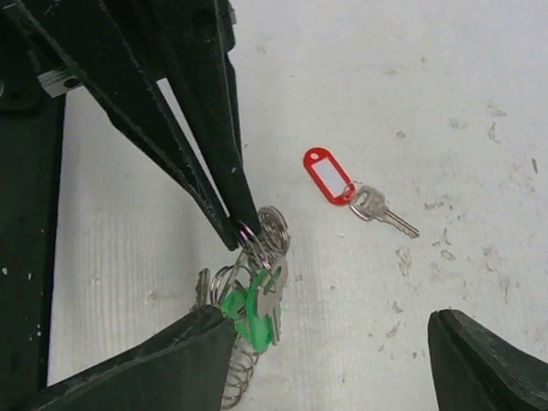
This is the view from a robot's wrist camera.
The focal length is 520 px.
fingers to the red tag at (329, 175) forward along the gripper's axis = 20 cm
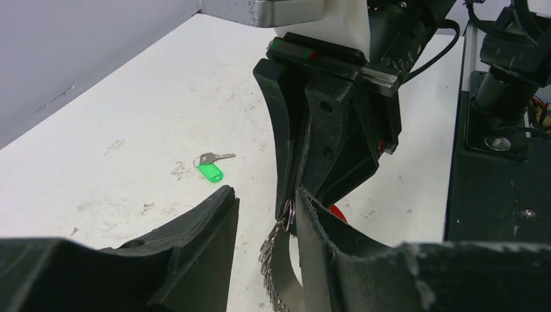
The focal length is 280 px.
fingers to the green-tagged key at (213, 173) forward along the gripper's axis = 16 cm
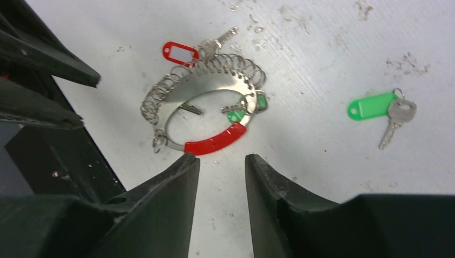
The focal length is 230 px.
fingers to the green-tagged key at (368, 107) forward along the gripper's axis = 9 cm
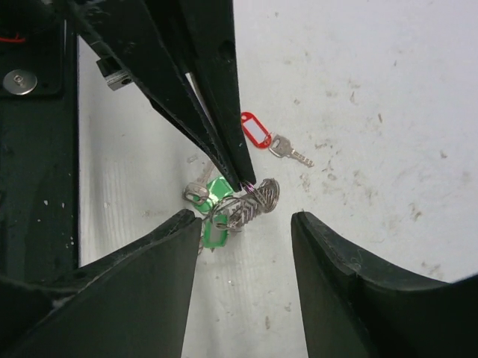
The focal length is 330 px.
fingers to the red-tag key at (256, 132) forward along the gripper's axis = 19 cm
